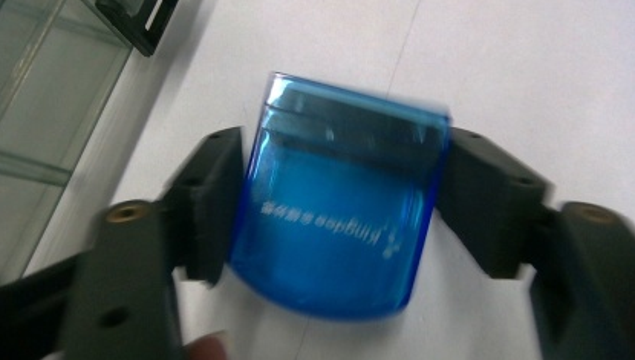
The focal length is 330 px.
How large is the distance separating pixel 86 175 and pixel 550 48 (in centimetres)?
16.5

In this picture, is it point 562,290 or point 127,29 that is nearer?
point 562,290

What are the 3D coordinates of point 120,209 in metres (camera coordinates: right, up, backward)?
(-0.040, -0.006, -0.068)

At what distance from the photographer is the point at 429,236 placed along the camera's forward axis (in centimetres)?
10.5

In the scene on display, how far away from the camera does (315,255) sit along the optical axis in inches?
3.28

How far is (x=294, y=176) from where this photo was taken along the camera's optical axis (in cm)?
8.7

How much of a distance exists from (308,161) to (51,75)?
0.313 feet

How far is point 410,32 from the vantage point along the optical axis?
0.388 ft

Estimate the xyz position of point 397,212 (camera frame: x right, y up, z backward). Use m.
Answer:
(0.021, -0.008, -0.086)

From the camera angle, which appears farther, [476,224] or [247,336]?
[247,336]

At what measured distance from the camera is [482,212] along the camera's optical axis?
0.249ft

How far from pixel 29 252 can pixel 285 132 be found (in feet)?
0.274

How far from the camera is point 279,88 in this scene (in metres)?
0.091

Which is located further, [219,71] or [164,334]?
[219,71]

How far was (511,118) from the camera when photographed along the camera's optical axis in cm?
11.3

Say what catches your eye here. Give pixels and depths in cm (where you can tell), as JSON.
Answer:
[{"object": "blue translucent box", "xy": [338, 219], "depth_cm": 8.5}, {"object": "clear compartment case", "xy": [40, 112]}]

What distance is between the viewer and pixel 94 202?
105mm

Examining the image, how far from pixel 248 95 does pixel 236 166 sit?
0.116 ft
